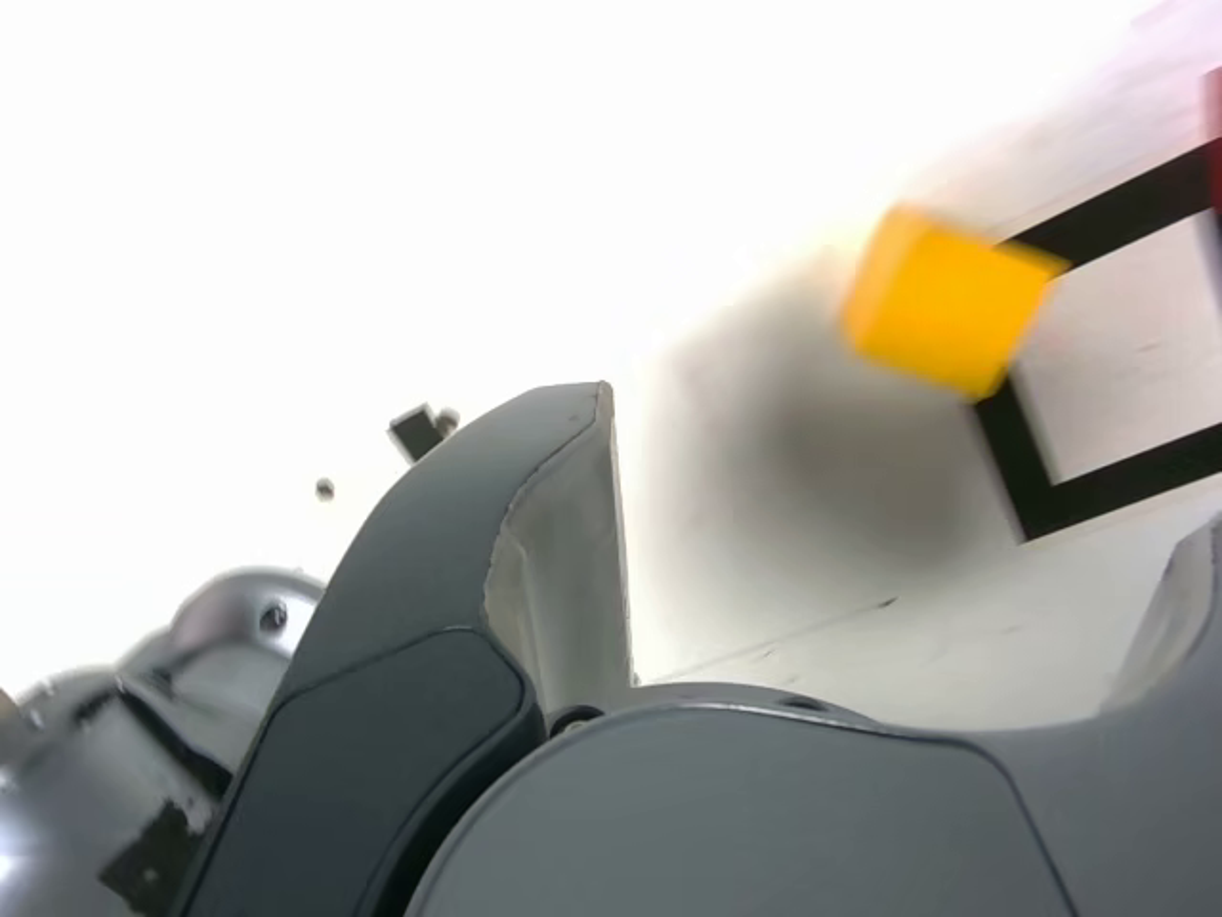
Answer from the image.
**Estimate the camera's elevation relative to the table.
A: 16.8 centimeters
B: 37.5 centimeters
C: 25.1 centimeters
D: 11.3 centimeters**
C

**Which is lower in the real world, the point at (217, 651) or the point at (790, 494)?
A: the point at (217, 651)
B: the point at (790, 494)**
B

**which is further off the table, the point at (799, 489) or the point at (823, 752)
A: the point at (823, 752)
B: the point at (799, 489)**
A

